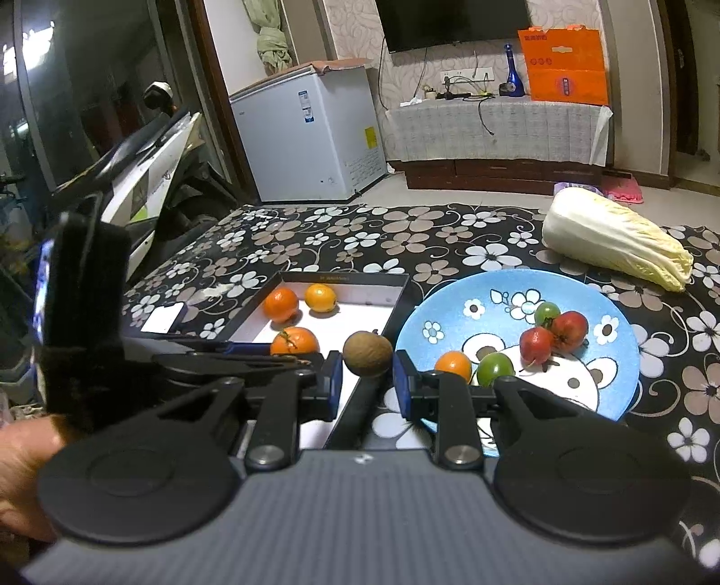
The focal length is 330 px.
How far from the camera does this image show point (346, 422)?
217mm

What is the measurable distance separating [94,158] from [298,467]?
8.538 ft

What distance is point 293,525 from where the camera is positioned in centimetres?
3.9

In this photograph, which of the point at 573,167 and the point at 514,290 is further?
the point at 573,167

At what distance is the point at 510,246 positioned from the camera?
0.416m

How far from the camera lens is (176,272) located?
0.603m

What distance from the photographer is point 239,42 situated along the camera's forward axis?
190.5 centimetres

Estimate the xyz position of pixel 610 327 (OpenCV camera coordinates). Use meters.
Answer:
(0.214, 0.044, 0.231)

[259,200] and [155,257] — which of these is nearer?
[155,257]

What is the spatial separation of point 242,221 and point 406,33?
177.1cm

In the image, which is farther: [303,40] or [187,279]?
[303,40]

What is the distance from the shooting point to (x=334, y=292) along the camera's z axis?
15.19 inches

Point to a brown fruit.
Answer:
[366, 353]

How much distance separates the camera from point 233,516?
38 millimetres

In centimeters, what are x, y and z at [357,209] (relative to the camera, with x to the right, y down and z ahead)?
(-1.5, -13.1, 64.1)

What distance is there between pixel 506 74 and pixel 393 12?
804 mm

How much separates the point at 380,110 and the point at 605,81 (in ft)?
4.940

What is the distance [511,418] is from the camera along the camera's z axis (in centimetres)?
6.8
